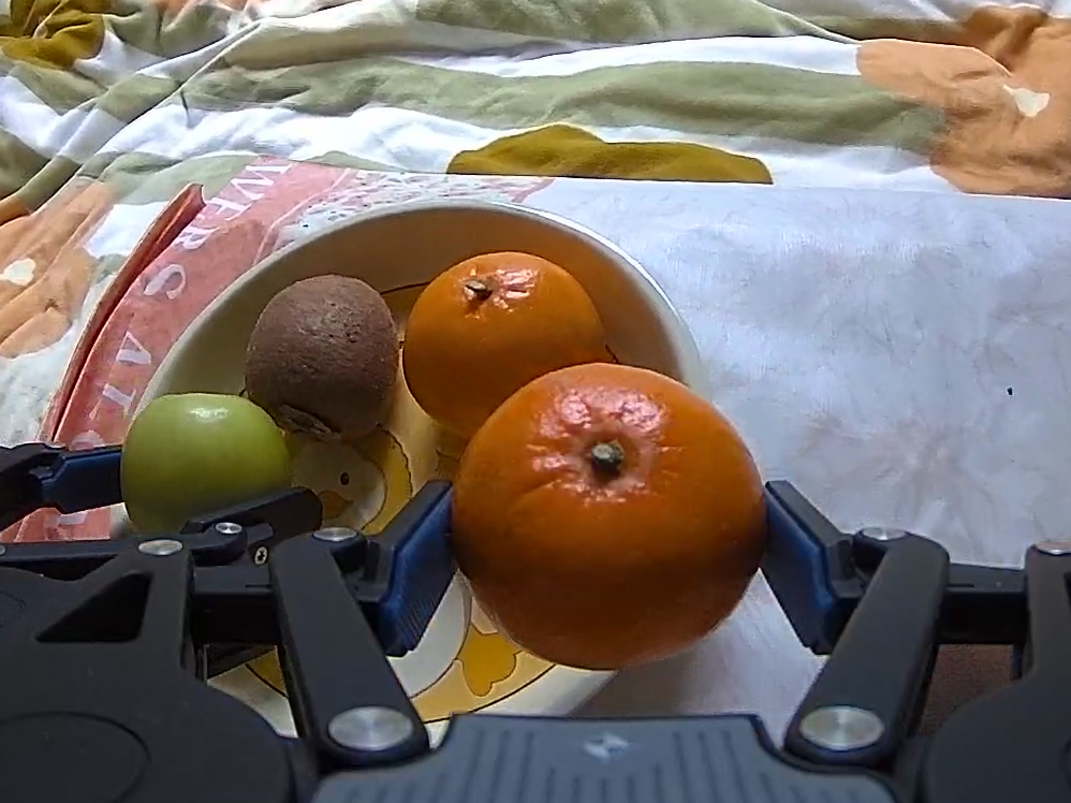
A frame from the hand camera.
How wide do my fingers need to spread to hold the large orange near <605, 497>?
4.9 centimeters

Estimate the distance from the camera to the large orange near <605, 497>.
11.5 centimeters

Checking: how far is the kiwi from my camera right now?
24.5 centimeters

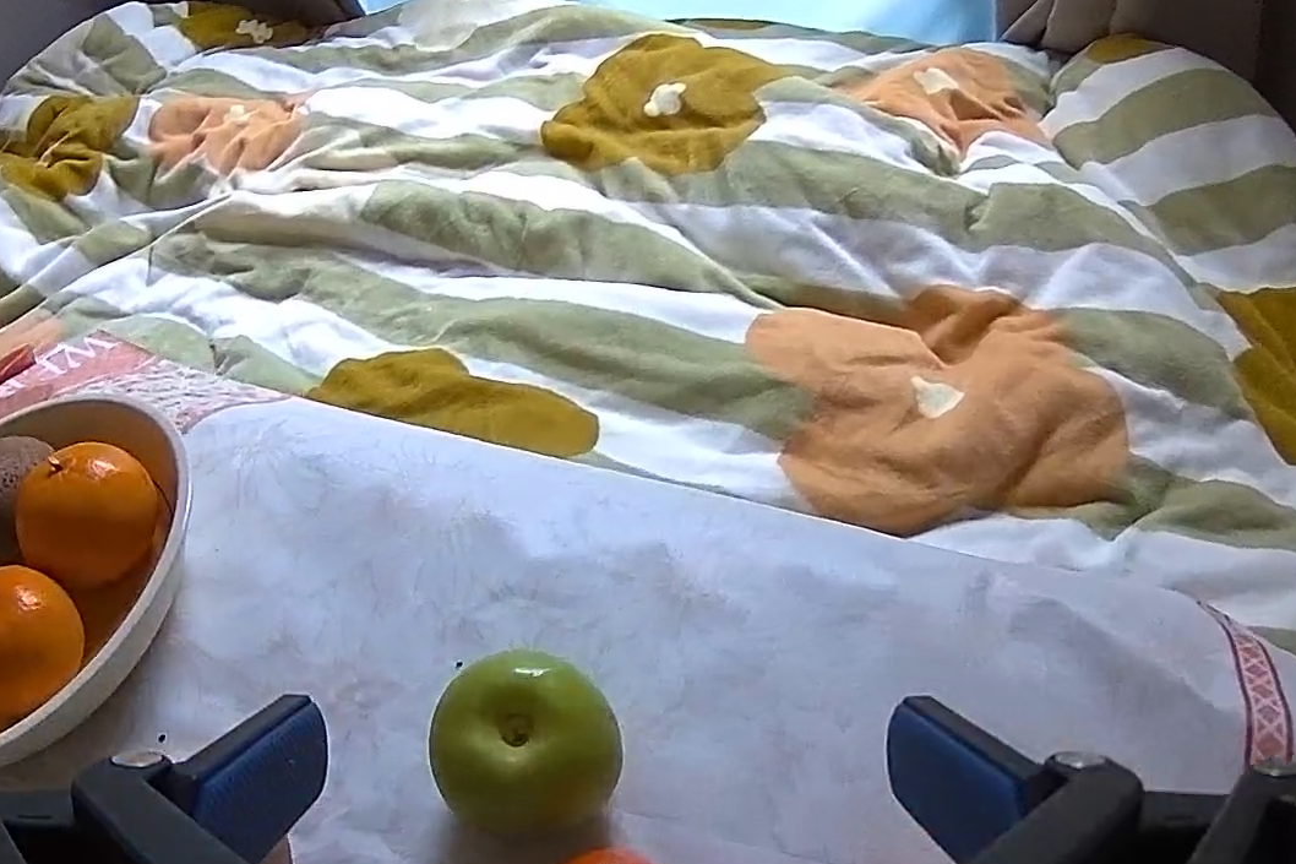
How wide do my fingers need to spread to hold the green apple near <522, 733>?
5.1 centimeters

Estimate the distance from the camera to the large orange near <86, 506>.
31.1 centimeters

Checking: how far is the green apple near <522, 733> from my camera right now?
23.8 centimeters

